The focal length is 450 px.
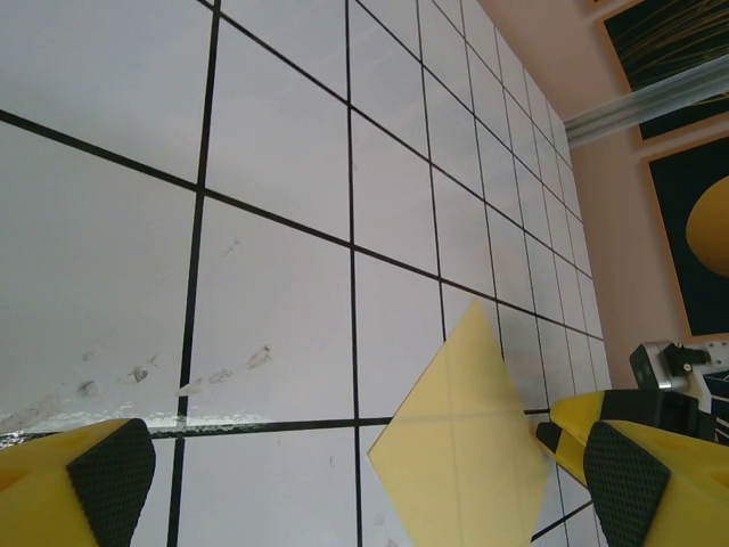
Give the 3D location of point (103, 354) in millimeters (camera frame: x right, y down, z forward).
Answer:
(-89, 27, 153)

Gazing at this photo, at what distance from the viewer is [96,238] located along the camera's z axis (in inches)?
6.25

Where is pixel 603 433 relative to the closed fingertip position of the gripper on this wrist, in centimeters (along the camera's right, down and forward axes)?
(4.6, -0.3, -0.6)

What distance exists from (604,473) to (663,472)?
0.019 metres

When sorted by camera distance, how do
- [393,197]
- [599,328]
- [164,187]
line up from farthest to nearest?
[599,328] > [393,197] > [164,187]

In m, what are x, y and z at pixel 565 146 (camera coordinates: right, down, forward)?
(0.356, -0.228, 0.786)

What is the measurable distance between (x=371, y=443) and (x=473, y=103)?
1.242 ft

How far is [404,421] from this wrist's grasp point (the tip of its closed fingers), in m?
0.189

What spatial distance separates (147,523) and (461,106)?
0.429 meters

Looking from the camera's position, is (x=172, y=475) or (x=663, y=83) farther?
(x=663, y=83)

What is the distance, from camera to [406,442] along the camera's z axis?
0.270 m

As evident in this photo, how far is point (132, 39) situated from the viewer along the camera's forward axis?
0.612ft

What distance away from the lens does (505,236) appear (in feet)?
1.538

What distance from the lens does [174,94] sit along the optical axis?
0.644 ft

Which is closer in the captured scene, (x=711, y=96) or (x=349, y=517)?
(x=349, y=517)

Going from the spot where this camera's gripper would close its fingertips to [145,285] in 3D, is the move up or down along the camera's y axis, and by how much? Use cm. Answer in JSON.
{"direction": "up", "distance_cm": 3.1}

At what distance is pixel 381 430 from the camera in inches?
10.04

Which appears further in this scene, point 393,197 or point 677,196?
point 677,196

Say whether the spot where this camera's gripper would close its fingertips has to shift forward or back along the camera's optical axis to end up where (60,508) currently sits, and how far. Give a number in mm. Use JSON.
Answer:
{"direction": "back", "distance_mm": 26}

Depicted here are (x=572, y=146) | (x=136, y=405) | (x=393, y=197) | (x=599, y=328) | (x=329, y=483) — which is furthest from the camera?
(x=572, y=146)

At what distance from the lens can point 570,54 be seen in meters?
0.682

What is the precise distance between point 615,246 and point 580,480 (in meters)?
0.504

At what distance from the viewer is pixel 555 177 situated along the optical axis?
68.4cm

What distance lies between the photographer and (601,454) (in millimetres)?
88

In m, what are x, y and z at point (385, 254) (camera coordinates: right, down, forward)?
(0.015, -0.014, 0.295)

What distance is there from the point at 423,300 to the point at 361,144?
11.5 cm

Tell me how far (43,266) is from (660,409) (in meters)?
0.339
